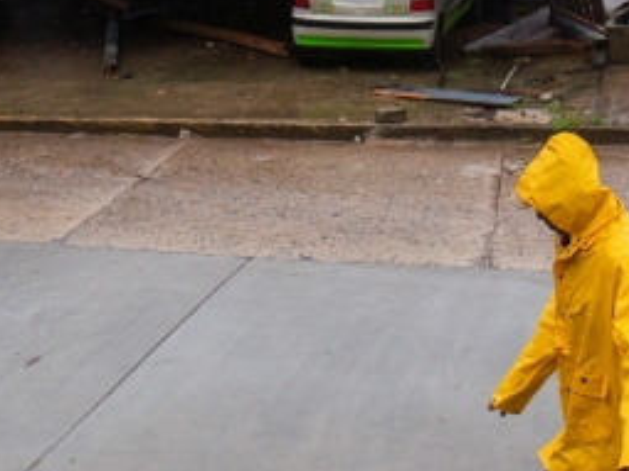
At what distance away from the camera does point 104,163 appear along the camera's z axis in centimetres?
1053

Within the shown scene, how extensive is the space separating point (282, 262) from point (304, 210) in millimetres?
1172

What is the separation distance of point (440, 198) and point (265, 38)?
5995 millimetres

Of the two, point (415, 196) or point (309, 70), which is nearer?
point (415, 196)

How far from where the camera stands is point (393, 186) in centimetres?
942

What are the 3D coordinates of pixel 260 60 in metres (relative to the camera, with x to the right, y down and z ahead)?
(-0.58, -1.91, 13.84)

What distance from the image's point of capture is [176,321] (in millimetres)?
6995

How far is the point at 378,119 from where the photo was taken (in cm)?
1093

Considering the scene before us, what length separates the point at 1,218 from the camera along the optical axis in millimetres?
9097

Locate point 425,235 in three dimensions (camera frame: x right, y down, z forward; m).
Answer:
(0.72, 0.00, 8.21)

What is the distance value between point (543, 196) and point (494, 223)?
475 cm

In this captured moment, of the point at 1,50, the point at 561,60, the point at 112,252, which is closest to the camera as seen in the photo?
the point at 112,252

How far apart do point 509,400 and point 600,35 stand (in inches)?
349

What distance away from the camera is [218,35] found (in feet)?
47.6

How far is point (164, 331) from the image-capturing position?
22.6 ft

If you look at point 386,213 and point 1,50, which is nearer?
point 386,213

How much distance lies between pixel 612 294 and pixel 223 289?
13.0ft

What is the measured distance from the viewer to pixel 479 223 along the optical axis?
8.41m

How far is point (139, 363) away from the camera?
6528 millimetres

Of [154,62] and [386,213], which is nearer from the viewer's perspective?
[386,213]

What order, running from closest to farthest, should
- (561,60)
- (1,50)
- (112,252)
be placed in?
(112,252) < (561,60) < (1,50)

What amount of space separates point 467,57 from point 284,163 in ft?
12.2

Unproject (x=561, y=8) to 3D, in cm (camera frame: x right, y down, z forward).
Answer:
(264, -244, 1329)
